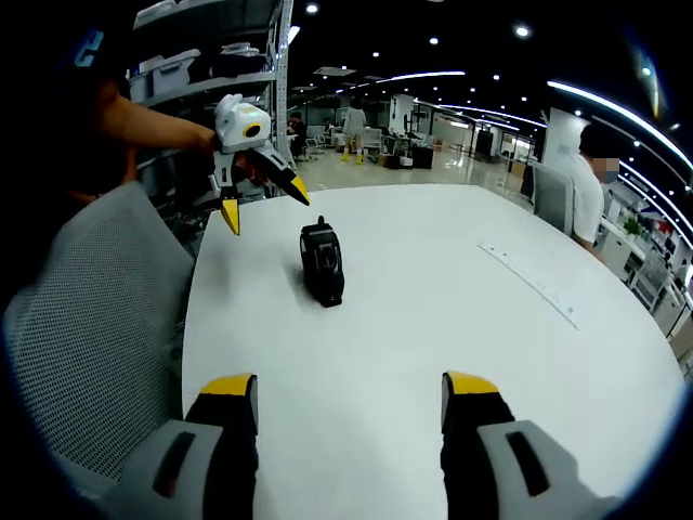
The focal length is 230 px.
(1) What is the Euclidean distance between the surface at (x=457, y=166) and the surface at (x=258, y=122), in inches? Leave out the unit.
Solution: 215.0
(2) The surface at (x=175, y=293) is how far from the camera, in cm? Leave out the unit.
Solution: 28.9
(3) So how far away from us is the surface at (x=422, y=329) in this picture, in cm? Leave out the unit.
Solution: 27.4
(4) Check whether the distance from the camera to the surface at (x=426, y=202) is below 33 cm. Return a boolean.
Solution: false
